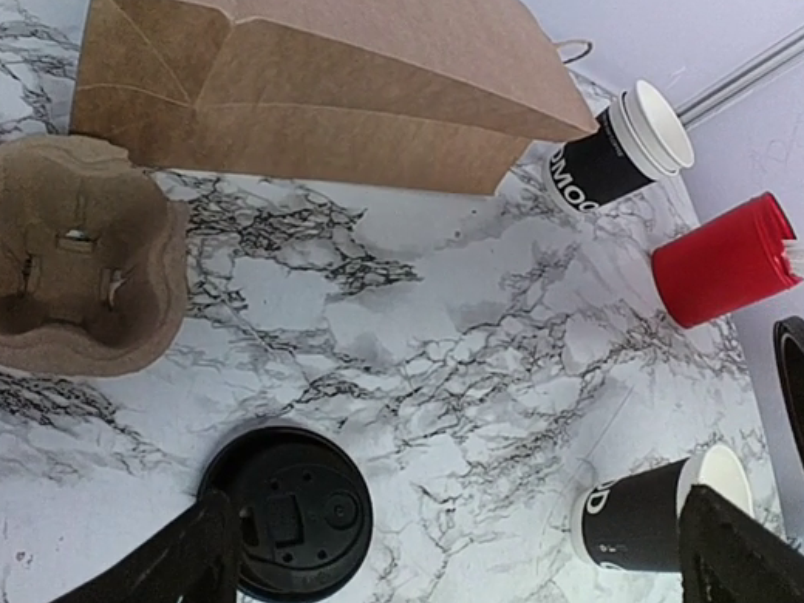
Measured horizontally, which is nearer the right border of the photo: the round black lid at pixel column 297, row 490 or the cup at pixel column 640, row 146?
The cup.

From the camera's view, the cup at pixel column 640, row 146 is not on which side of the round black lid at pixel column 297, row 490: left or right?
Left.

